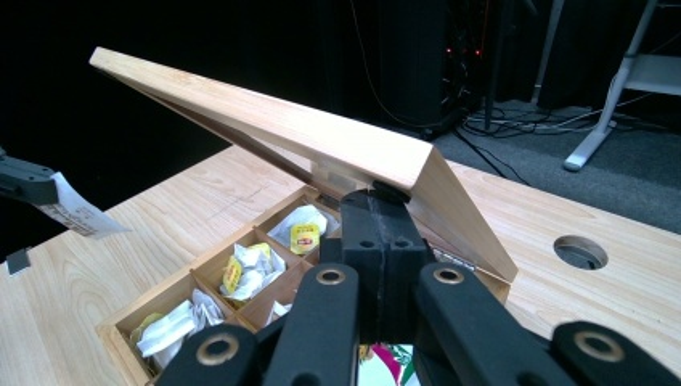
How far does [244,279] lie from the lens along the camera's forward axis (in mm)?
309

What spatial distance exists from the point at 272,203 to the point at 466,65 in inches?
68.81

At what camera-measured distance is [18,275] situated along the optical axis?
0.433m

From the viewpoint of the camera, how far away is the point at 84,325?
36.2 cm

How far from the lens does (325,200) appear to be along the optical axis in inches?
14.60

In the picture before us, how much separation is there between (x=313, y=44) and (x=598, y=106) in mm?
1629

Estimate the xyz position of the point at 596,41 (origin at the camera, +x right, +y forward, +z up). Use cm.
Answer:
(130.1, 175.5, 76.9)

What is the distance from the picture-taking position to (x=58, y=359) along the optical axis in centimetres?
33.4

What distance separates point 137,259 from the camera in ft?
1.414

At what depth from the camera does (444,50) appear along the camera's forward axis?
1.599 metres

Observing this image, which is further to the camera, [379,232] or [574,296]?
[574,296]

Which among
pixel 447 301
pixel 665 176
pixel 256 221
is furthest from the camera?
pixel 665 176

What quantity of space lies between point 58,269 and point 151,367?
27.5cm

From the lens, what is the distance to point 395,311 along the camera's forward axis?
8.0 cm

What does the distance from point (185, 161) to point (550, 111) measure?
195.3 centimetres

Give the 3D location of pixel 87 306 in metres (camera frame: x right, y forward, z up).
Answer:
(-0.279, 0.382, -0.125)

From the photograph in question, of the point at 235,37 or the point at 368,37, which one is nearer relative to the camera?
the point at 235,37

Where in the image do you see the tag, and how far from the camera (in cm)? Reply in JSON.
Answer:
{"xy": [76, 211], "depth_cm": 26.3}
